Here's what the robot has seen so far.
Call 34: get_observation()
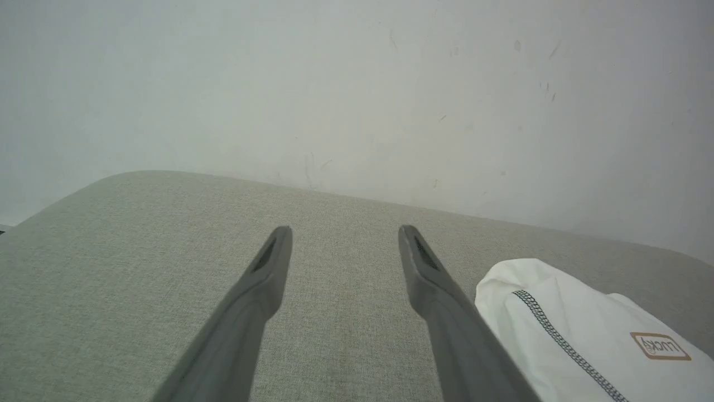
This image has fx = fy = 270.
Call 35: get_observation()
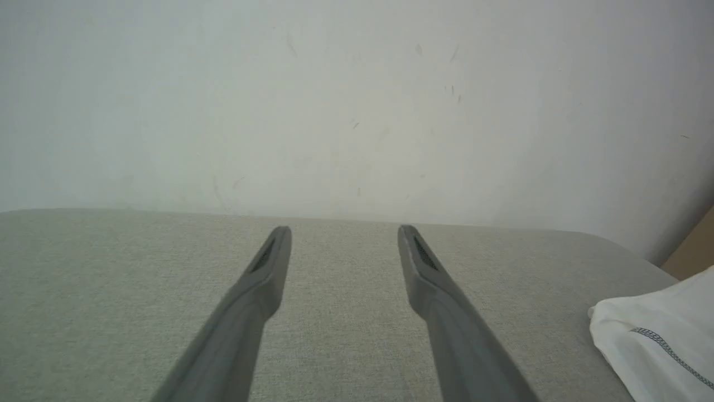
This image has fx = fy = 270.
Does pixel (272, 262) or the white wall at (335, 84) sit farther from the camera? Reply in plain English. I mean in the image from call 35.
Checking pixel (272, 262) against the white wall at (335, 84), the farther from the camera turns out to be the white wall at (335, 84).
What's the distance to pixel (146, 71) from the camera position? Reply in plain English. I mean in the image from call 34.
From where the picture was taken, pixel (146, 71) is about 482 millimeters away.
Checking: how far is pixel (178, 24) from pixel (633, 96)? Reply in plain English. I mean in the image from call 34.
The 3D distance between pixel (178, 24) and pixel (633, 96) comes to 800 millimeters.
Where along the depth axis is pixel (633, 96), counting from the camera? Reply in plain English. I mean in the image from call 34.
The depth at pixel (633, 96) is 466 millimeters.
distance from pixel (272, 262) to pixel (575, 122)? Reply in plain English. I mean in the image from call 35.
distance from pixel (272, 262) to pixel (575, 122) is roughly 715 millimeters
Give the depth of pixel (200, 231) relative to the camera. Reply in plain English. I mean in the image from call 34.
In camera coordinates, pixel (200, 231) has a depth of 293 millimeters.
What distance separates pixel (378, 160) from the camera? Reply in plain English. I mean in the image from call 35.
From where the picture was taken, pixel (378, 160) is about 529 millimeters away.
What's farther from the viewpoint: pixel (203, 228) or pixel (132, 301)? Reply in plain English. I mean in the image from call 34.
Of pixel (203, 228) and pixel (132, 301), the one farther from the camera is pixel (203, 228).
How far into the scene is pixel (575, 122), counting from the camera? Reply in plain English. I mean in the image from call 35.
Along the camera's viewing axis, pixel (575, 122) is 567 millimeters out.
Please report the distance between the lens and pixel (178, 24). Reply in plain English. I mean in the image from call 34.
Measured from the camera, pixel (178, 24) is 441 millimeters away.
